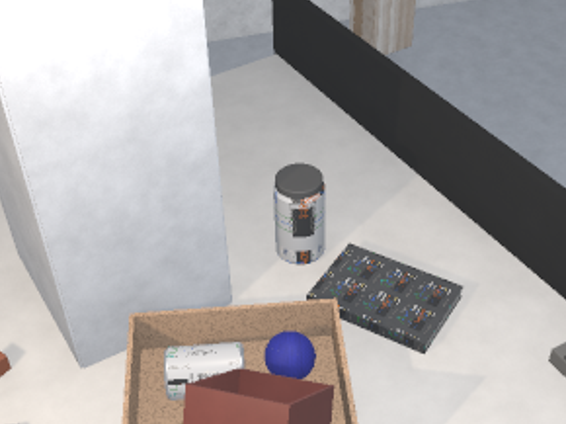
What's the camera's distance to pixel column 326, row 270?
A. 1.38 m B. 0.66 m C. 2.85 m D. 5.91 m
A. 1.38 m
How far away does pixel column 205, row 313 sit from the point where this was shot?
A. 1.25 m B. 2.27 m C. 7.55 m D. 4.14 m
A. 1.25 m
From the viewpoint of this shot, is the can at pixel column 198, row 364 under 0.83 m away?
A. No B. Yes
A. No
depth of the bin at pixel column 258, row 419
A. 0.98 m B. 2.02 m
A. 0.98 m
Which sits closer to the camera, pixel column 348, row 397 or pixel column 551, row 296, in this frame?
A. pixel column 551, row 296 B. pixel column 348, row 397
B. pixel column 348, row 397
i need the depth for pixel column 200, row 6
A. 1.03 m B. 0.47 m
A. 1.03 m
